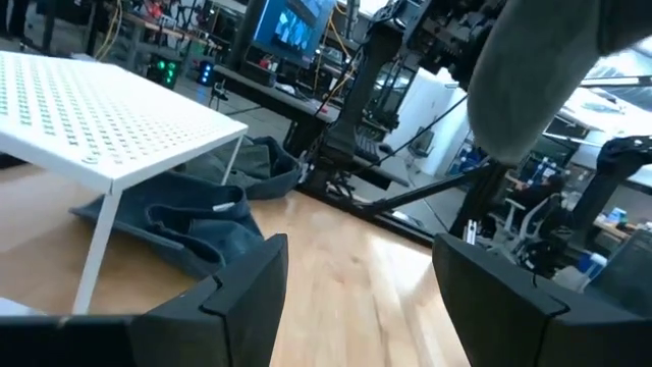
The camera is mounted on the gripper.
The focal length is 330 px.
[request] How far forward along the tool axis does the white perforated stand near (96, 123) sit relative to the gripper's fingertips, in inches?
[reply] 7.1 inches
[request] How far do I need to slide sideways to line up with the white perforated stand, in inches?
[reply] Left: 8.2 inches
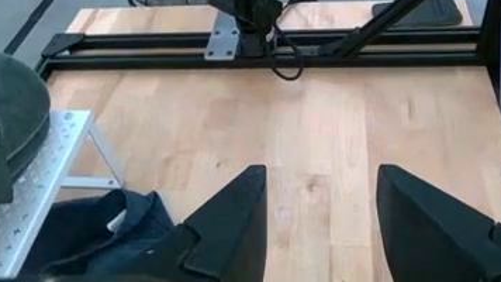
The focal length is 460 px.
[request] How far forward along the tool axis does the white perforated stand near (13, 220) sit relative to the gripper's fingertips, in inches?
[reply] 10.4 inches
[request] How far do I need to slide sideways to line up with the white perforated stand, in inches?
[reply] Left: 10.2 inches
